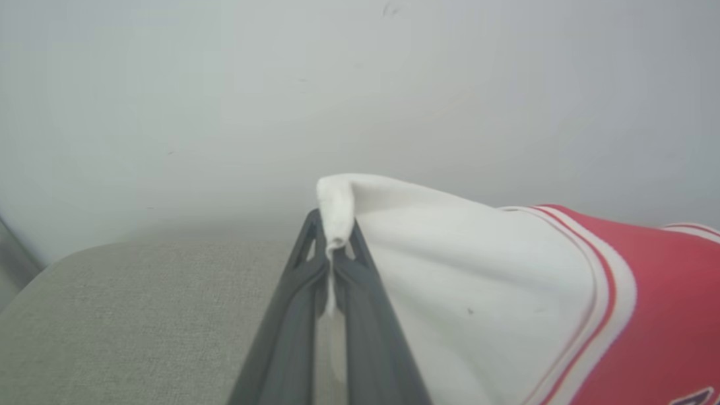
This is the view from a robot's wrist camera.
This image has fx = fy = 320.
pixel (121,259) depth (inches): 14.6
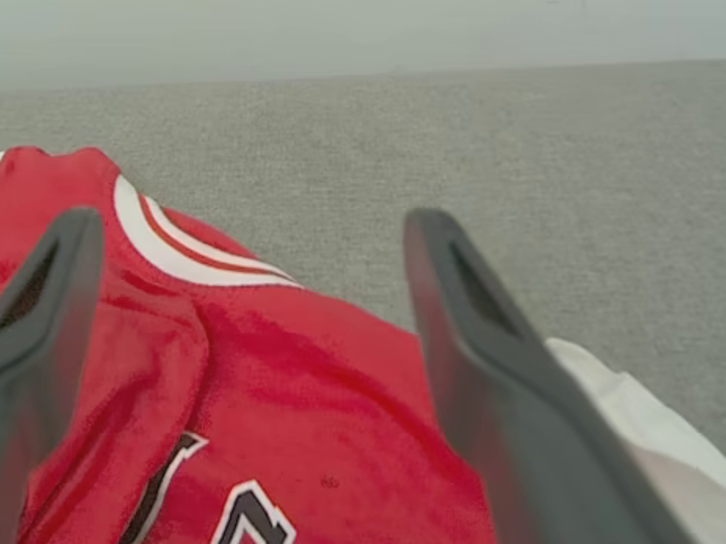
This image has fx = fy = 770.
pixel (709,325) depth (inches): 12.0
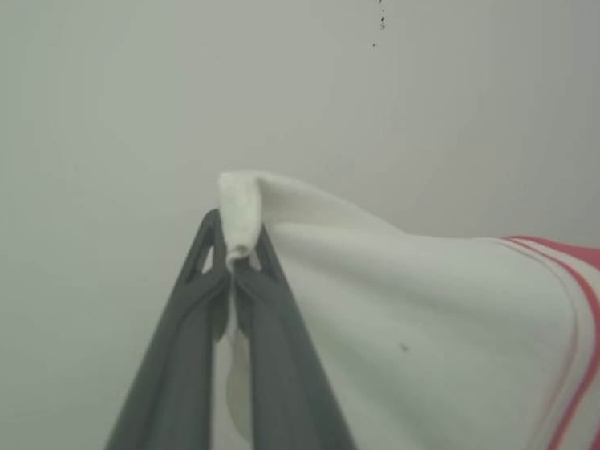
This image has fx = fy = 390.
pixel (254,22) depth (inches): 17.9
